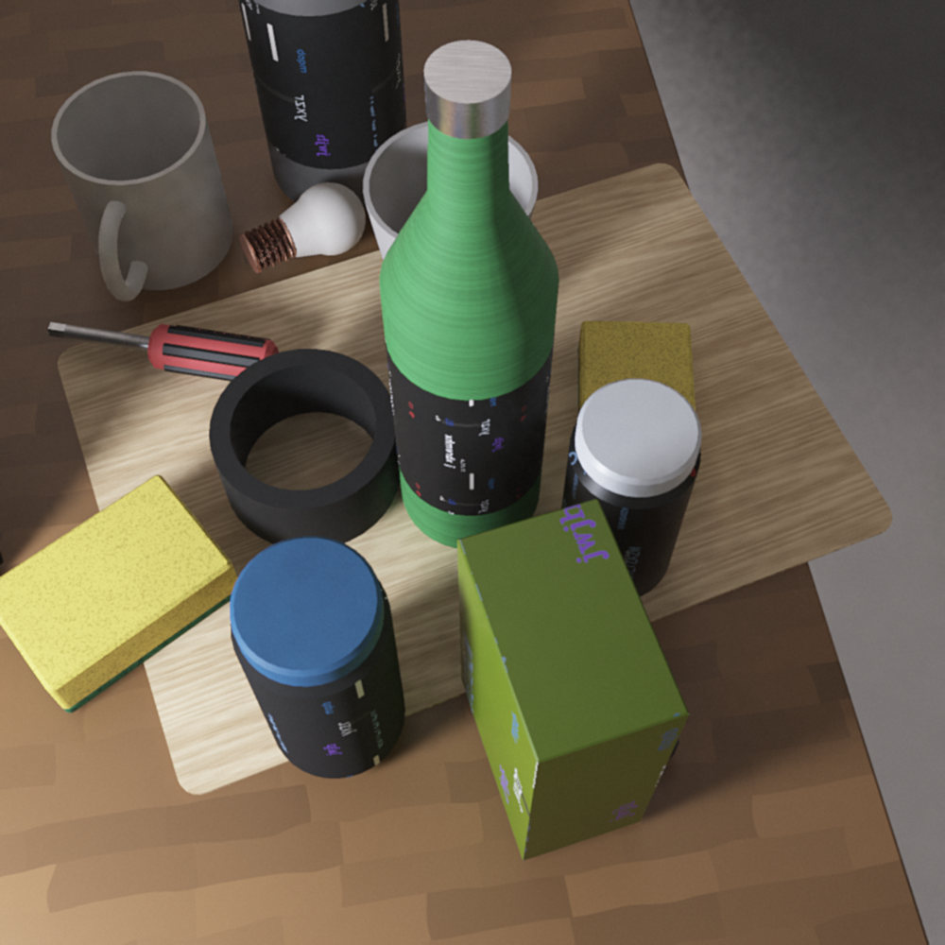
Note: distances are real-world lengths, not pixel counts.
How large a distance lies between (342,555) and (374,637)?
1.45 inches

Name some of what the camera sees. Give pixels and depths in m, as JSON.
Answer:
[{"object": "bottle", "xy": [469, 314], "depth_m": 0.509}]

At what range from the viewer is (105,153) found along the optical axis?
765 millimetres

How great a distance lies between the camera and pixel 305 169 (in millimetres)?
767

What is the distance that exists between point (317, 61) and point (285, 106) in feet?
0.146

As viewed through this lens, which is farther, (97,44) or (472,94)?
(97,44)

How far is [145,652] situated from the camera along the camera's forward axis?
644 millimetres

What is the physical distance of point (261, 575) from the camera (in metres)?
0.518

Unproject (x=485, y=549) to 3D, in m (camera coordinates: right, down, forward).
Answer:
(0.005, 0.030, 0.502)

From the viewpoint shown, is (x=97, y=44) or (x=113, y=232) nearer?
(x=113, y=232)

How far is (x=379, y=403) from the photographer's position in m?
0.671

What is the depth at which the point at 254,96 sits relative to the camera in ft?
2.778

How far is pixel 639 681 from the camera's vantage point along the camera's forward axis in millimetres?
475

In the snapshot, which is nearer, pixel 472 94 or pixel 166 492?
pixel 472 94

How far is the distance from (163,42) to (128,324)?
23.6 cm

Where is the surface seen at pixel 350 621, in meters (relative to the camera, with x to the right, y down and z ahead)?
(-0.049, 0.059, 0.508)

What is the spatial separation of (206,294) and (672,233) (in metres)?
0.287

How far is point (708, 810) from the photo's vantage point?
0.617 m
